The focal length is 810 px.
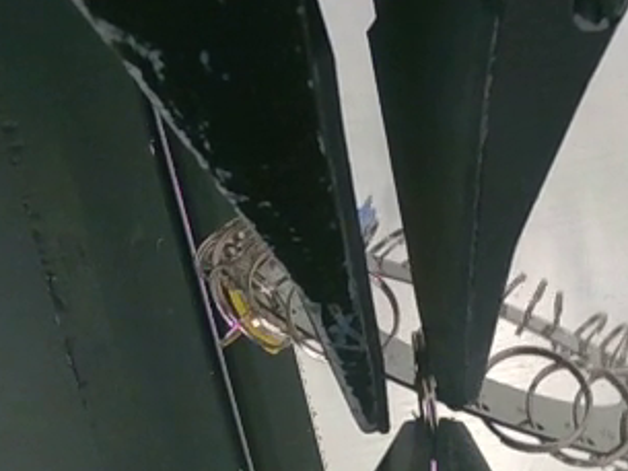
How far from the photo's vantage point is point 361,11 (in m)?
0.359

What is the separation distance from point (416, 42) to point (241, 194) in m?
0.033

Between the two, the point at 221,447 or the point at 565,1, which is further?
the point at 221,447

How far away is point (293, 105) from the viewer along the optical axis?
8.8 cm

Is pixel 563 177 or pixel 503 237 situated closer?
pixel 503 237

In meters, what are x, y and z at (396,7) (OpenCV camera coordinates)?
(0.012, -0.032, 0.117)

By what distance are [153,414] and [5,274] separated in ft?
0.290

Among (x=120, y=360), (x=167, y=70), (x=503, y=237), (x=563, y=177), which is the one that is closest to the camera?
(x=167, y=70)

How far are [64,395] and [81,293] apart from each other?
48 mm

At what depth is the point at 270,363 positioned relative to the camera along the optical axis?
1.227ft

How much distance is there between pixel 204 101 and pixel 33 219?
31.1 centimetres

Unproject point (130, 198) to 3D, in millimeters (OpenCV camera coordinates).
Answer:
(-78, -15, 370)

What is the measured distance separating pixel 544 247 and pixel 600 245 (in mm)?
25

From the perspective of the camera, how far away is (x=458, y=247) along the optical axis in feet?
0.367

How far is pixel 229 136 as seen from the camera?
8.9 cm

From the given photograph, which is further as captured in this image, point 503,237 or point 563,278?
point 563,278

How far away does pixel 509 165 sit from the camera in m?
0.102

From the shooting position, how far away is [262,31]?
0.079m

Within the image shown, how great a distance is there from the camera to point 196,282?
1.222 ft

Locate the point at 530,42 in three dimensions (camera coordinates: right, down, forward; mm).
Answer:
(23, -21, 88)

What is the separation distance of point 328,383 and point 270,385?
1.05 inches

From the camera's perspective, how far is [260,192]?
3.81 inches

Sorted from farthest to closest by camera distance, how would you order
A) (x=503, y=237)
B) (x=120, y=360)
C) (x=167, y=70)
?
(x=120, y=360), (x=503, y=237), (x=167, y=70)
